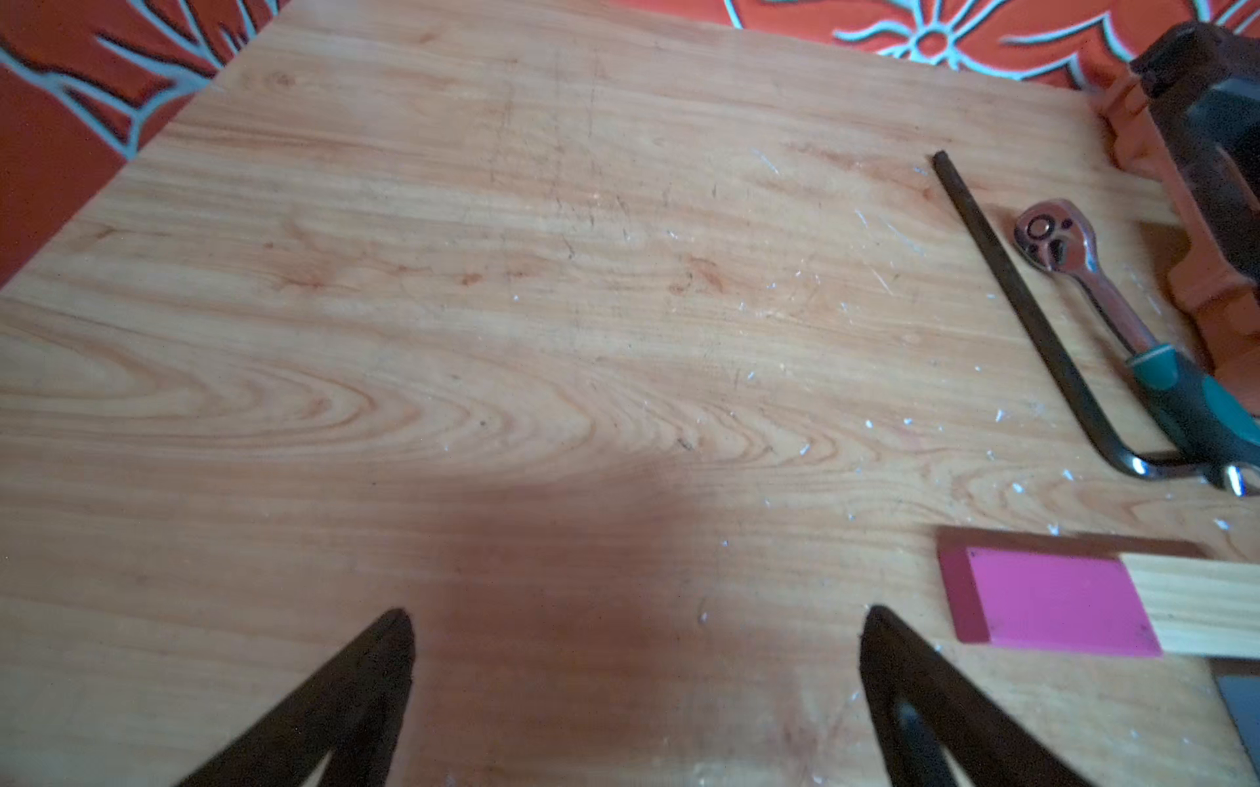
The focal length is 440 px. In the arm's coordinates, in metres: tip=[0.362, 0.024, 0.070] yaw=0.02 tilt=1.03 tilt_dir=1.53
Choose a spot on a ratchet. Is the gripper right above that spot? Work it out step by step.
Ratchet: at (1090, 286)
Going straight down, the gripper lands at: (619, 643)
Offset right in the image ≈ 0.239 m
Offset up in the image ≈ 0.149 m
Image right, in the arm's axes = (cos(yaw), sin(yaw)) = (cos(0.02), sin(0.02)) = (1.000, 0.020)
Image up, in the arm's axes = (-sin(yaw), cos(yaw)) = (-0.020, 1.000)
Move = offset right × image right + offset up × image up = 0.239 × (1.000, 0.020) + 0.149 × (-0.020, 1.000) = (0.236, 0.154) m
Target = tip + move = (0.362, 0.024) + (0.236, 0.154) = (0.598, 0.178) m
Length of the move = √(0.236² + 0.154²) = 0.282 m
Lined up (within 0.02 m)? 0.282 ≥ 0.02, so no
